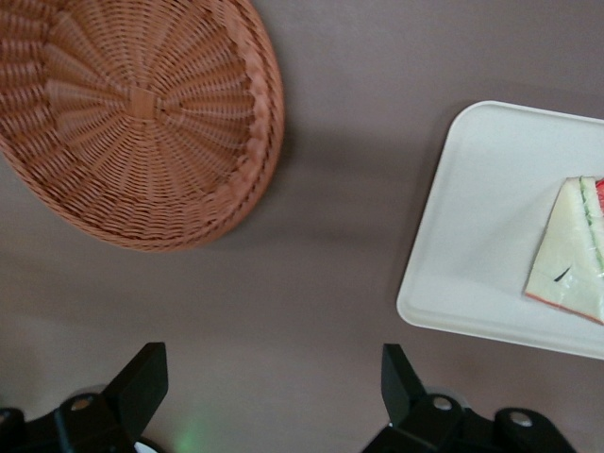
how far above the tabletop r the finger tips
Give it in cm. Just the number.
25.9
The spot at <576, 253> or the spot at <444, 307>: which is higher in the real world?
spot at <576, 253>
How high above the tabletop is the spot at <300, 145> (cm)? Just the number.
0.0
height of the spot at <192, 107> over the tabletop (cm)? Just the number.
1.6
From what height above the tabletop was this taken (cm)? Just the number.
38.6
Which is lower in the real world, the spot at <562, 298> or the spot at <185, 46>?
spot at <185, 46>
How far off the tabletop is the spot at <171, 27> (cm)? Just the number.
1.6
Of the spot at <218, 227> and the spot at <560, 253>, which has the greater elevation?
spot at <218, 227>
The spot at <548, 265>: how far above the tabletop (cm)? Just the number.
1.8
